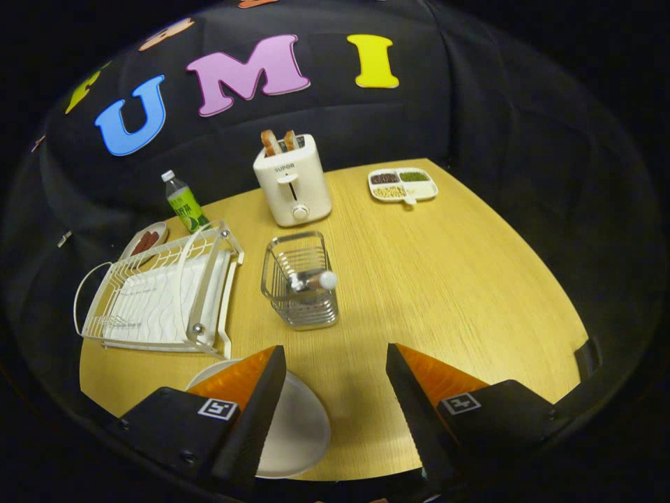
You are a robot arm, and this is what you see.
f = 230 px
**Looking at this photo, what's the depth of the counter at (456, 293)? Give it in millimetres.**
Approx. 260 millimetres

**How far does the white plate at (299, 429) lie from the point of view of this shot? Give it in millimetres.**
Approx. 161 millimetres

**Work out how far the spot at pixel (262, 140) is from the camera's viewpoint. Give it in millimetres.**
Approx. 383 millimetres

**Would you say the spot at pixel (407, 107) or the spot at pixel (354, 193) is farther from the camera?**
The spot at pixel (407, 107)

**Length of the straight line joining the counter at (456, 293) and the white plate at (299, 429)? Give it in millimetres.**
Approx. 262 millimetres

